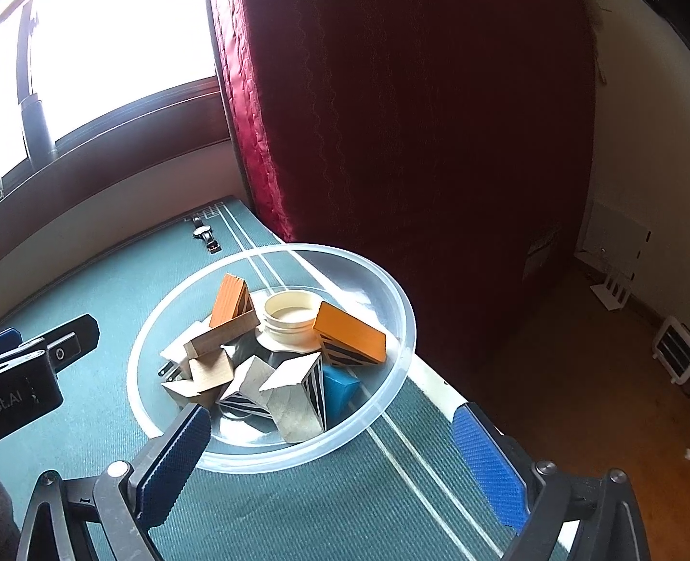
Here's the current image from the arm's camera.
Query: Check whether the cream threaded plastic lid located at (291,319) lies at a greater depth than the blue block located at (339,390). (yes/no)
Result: Yes.
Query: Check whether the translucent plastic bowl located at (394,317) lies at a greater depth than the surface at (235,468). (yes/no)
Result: Yes.
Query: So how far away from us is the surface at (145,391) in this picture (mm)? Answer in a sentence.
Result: Looking through the camera, the surface at (145,391) is about 177 millimeters away.
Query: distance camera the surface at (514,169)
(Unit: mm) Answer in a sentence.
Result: Measured from the camera, the surface at (514,169) is 630 millimeters away.
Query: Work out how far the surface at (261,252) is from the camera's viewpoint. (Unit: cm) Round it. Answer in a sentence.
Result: From where the picture was taken, the surface at (261,252) is about 30 centimeters away.
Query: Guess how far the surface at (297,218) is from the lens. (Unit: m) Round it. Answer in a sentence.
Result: Relative to the camera, the surface at (297,218) sits at a depth of 0.41 meters.
